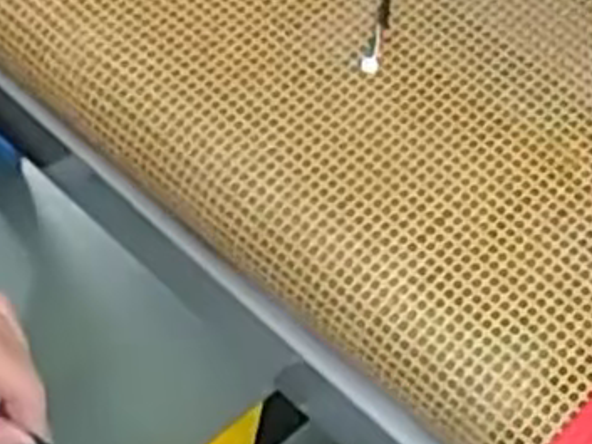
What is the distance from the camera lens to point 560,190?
18.14 inches

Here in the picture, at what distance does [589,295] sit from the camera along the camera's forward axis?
434 millimetres

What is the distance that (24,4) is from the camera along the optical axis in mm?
549

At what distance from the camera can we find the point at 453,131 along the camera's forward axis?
1.591 feet

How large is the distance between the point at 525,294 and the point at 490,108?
0.091 metres

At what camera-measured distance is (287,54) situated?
519 mm

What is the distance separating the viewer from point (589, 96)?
1.582 ft

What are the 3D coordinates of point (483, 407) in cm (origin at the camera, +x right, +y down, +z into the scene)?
(7.2, 7.2, 42.5)

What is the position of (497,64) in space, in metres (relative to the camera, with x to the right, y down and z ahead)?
(0.090, -0.071, 0.497)

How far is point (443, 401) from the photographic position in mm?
433

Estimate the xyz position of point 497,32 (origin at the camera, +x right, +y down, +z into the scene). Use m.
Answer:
(0.091, -0.087, 0.506)

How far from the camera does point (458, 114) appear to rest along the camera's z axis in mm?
487

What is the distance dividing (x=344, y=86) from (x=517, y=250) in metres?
0.110

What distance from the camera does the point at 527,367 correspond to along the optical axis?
0.425 m

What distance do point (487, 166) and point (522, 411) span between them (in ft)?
0.366
